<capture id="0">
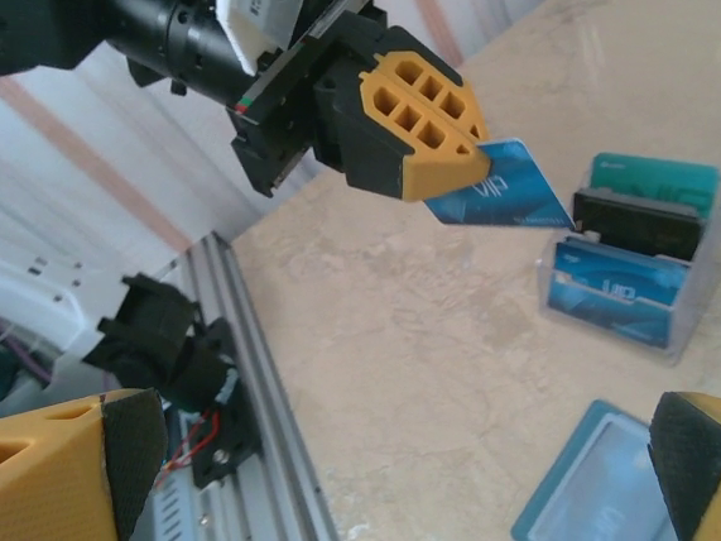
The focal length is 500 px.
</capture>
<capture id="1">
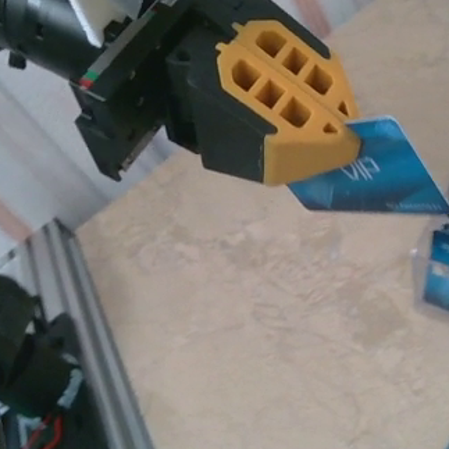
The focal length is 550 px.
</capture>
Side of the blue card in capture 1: right.
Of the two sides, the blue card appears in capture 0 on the right.
